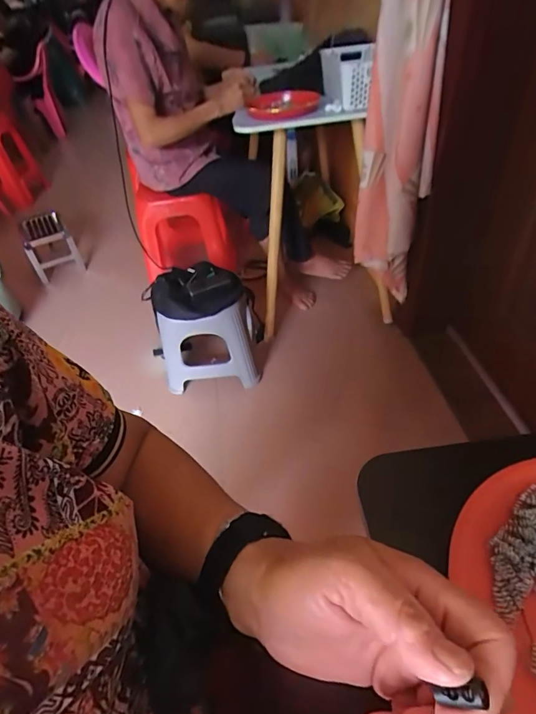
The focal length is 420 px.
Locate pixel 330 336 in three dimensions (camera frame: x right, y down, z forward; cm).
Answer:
(27.3, -8.8, 183.7)

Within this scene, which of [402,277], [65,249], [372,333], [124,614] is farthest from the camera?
[65,249]

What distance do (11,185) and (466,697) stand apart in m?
2.896

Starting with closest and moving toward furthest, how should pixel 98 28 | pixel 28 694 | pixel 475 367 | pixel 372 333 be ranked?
pixel 28 694
pixel 98 28
pixel 475 367
pixel 372 333

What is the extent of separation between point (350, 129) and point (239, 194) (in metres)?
0.447

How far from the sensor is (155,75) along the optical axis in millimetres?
1158

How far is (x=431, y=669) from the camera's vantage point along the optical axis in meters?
0.161

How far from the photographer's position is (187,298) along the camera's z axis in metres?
1.230

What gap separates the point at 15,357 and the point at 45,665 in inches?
5.75

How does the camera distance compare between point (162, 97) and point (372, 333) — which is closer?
point (162, 97)

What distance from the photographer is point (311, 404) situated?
1.986 meters

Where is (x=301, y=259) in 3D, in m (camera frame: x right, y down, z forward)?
(0.145, -0.417, 1.801)

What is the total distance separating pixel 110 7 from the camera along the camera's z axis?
1.079 metres

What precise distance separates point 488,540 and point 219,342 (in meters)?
1.274

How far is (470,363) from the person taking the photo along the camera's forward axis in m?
1.547

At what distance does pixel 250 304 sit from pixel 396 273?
48.7cm

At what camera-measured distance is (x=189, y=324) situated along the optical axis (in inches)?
48.38

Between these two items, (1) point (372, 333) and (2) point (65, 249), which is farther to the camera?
(2) point (65, 249)

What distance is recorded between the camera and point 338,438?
196.5 centimetres

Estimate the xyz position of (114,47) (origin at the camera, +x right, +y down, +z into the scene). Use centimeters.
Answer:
(-39.1, -79.3, 107.6)

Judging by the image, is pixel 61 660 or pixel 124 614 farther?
pixel 124 614

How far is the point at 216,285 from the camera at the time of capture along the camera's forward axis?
4.058 ft

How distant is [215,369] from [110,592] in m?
1.141
